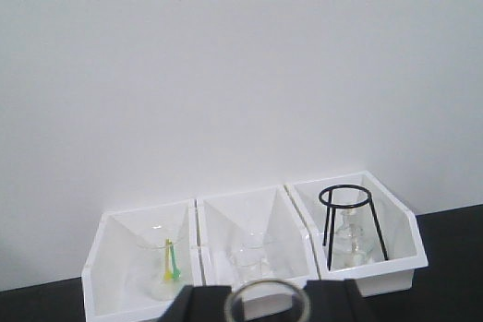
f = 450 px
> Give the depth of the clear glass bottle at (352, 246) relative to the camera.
Seen from the camera, the clear glass bottle at (352, 246) lies at a depth of 734 millimeters.
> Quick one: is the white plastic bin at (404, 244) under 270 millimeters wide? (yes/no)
yes
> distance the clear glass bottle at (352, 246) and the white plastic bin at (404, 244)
The direct distance between the clear glass bottle at (352, 246) and the white plastic bin at (404, 244) works out to 84 millimeters.
